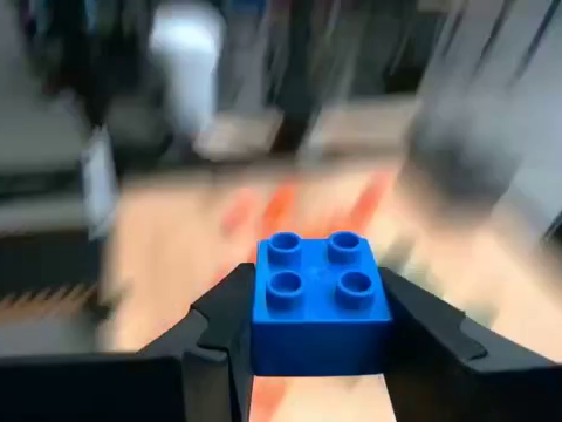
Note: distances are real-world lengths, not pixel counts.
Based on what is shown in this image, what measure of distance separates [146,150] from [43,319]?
0.343m

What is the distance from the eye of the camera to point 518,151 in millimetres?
2467

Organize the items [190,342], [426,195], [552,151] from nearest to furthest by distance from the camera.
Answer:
[190,342], [426,195], [552,151]

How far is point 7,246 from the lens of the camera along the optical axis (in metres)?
0.603

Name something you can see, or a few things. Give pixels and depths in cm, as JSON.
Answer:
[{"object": "square blue block", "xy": [322, 298], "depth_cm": 8.3}]

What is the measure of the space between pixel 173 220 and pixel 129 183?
0.143 meters

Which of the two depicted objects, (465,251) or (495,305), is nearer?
(495,305)

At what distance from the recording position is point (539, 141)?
2.572 m

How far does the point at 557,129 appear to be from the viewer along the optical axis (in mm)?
2706

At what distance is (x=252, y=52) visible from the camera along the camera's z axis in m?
3.364

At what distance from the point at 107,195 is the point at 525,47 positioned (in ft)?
15.151

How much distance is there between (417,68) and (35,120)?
96.84 inches

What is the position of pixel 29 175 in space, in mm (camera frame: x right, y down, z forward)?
(-436, -62, 661)

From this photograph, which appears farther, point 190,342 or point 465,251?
point 465,251

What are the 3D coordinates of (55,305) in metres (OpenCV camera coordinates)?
(-0.314, 0.132, 0.528)

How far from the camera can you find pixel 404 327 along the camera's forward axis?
0.251 feet

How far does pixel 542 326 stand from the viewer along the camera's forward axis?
1.791ft

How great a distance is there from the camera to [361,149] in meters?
0.856
